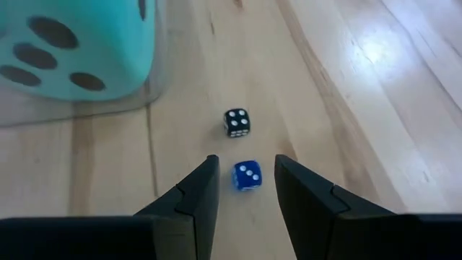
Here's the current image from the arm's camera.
**To line the hand up with the tiny black die near (237, 122), how far left or right, and how far up or down (centimeters)? Round it. Answer in a sentence.**
For the TCP to aim directly at the tiny black die near (237, 122), the required in-plane correction is 1cm left and 1cm up.

**By how much should the gripper move forward to bring its tips level with the tiny black die near (237, 122) (centimeters)? Round it. Answer in a sentence.**
The tiny black die near (237, 122) lies ahead of the gripper tips, along the gripper axis, by 4cm.

**Estimate depth: the tiny blue die near (246, 177). (in centimeters) Round it. Answer in a sentence.**
From where the picture was taken, the tiny blue die near (246, 177) is about 13cm away.

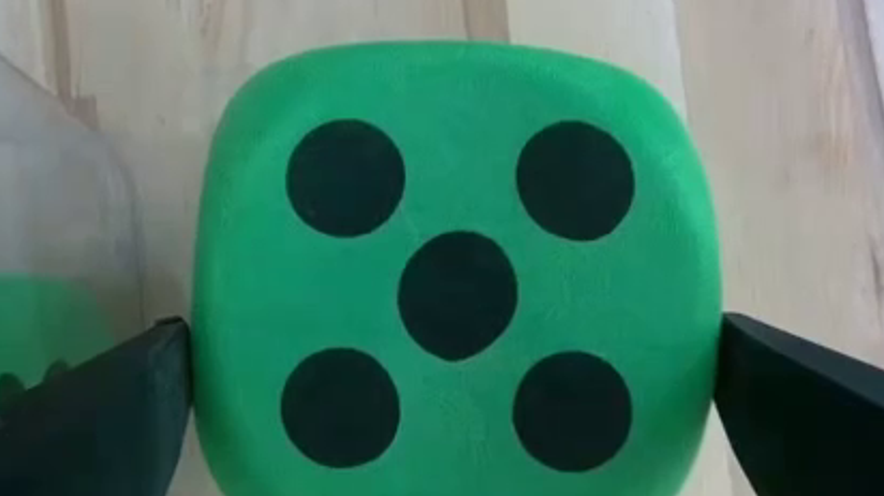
**Estimate depth: the green die near (458, 299). (in centimeters) Round it. Answer in a sentence.**
From where the picture was taken, the green die near (458, 299) is about 10cm away.

